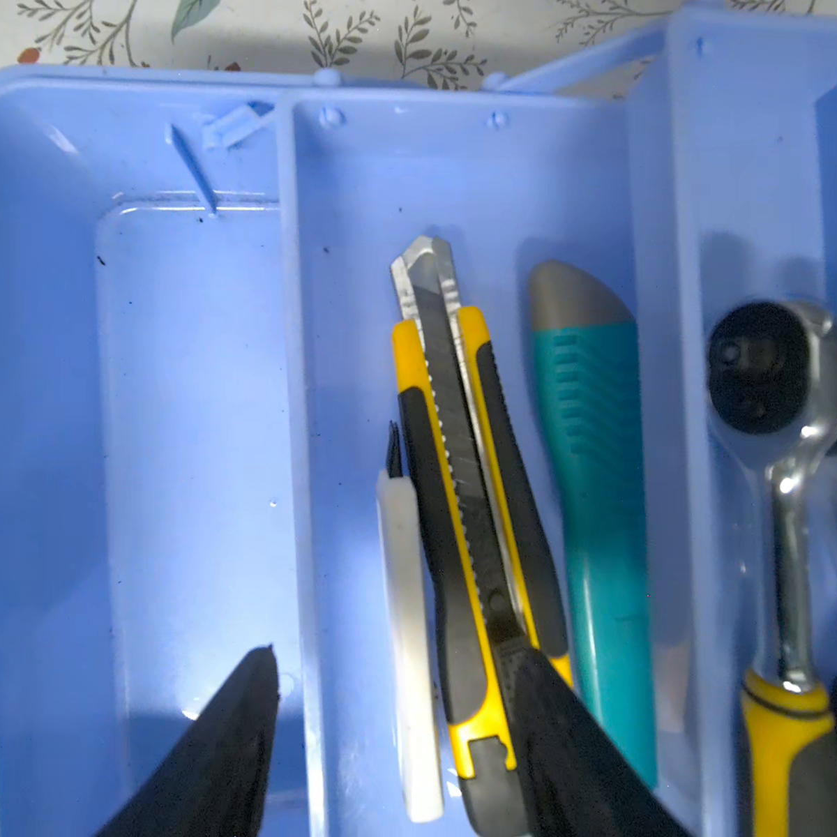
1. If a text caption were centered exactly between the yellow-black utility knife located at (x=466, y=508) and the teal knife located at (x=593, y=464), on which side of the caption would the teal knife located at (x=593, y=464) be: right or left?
right
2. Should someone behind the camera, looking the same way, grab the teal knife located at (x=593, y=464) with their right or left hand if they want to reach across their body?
left
